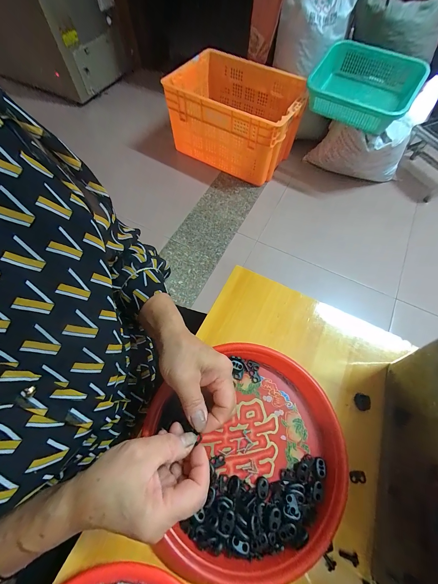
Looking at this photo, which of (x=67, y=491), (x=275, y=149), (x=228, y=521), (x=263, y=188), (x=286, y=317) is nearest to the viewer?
(x=67, y=491)

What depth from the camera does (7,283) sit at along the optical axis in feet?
0.548

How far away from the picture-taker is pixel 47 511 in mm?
185

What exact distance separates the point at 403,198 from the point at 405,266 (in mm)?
380

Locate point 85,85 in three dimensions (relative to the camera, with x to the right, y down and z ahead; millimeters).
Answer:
(-790, -1219, 1408)

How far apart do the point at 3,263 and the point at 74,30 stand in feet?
5.925

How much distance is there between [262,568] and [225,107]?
4.101 ft

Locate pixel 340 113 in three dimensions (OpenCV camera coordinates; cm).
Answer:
(52.0, -76.4, 101.9)

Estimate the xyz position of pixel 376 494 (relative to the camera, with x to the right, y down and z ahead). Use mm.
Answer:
(194, 248, 293)

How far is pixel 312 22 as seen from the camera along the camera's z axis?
3.160 feet

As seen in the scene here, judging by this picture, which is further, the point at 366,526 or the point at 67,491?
the point at 366,526

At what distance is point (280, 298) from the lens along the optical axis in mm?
389

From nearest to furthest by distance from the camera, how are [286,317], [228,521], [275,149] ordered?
[228,521], [286,317], [275,149]

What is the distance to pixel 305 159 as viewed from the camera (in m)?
1.428

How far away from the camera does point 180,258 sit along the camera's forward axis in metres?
1.029

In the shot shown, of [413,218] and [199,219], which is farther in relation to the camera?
[413,218]

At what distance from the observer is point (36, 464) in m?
0.182

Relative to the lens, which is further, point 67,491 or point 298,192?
point 298,192

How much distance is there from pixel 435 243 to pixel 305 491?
154.2 cm

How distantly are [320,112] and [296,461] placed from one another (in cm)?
132.9

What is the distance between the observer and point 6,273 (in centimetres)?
16.7

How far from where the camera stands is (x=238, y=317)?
1.268ft

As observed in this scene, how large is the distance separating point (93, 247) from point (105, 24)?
194.2cm
